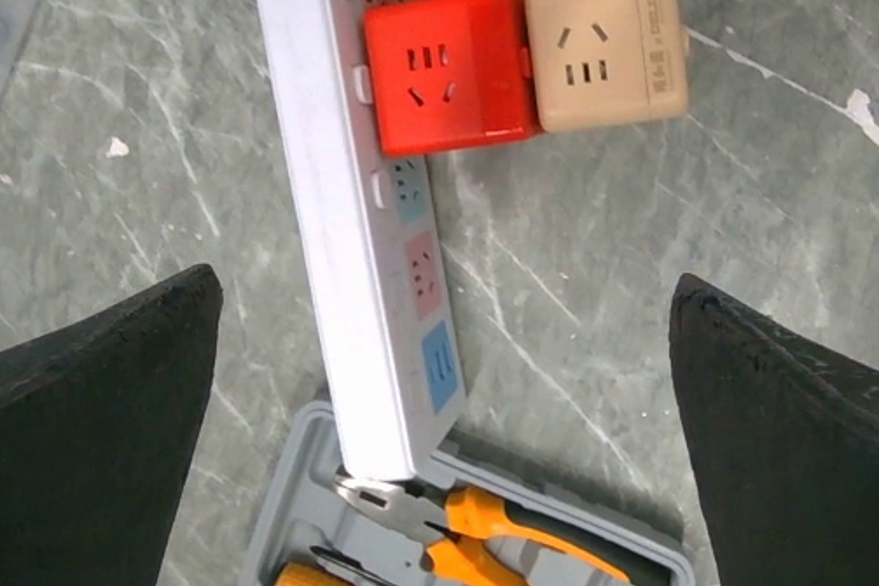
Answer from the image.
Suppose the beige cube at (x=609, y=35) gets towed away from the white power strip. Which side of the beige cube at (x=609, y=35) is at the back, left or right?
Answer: Left.
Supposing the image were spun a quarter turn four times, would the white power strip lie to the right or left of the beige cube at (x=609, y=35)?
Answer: Left.
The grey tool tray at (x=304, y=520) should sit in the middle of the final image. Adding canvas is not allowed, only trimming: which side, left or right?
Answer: Right.
